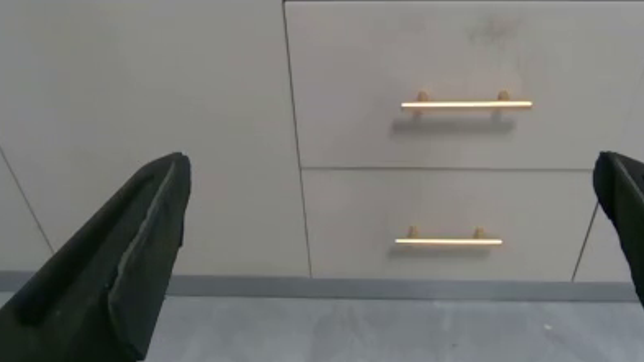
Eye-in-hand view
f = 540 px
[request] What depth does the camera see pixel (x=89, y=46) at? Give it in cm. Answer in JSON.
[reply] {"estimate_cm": 64.9}
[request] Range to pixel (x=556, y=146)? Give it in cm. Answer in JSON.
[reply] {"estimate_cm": 69.0}
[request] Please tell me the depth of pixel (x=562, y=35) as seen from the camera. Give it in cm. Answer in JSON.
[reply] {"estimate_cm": 59.0}
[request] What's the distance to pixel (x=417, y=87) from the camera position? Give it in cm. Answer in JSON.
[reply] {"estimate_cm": 64.6}
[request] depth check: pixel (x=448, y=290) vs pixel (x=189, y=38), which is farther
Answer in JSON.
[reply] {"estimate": "pixel (x=448, y=290)"}
